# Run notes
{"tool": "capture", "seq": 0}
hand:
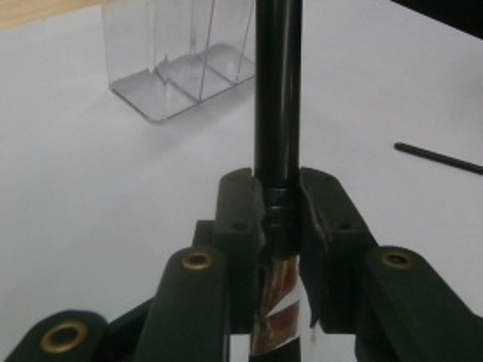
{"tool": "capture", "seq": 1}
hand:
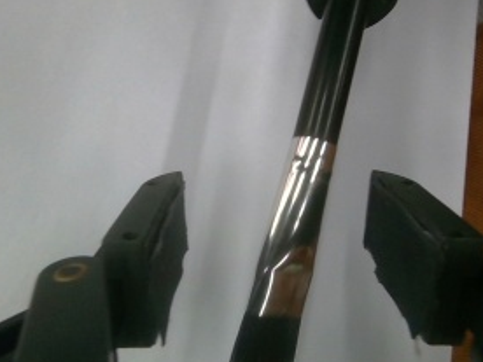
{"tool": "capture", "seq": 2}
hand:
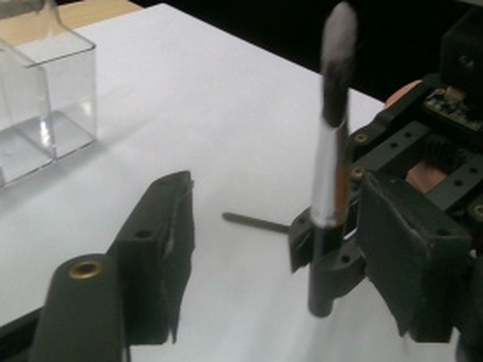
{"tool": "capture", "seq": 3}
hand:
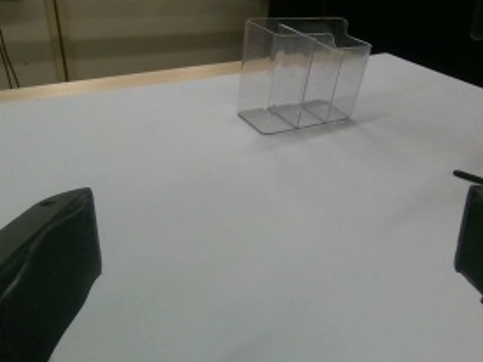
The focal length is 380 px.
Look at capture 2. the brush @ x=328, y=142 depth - 10.3cm
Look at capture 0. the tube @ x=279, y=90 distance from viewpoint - 8.0cm
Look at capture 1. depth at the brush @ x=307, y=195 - 9.8cm
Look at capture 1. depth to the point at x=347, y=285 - 15.5cm
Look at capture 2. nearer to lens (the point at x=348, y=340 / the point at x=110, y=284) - The point at x=110, y=284
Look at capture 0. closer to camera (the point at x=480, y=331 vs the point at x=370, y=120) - The point at x=480, y=331
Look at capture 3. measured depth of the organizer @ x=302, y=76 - 36.7cm
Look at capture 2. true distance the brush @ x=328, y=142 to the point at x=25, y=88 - 21.4cm
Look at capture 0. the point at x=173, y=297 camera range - 6.0cm
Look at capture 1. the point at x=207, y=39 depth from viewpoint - 17.7cm
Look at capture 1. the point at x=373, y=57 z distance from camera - 18.4cm
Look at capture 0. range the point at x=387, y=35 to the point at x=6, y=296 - 44.6cm
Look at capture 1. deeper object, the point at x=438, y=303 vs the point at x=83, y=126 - The point at x=83, y=126
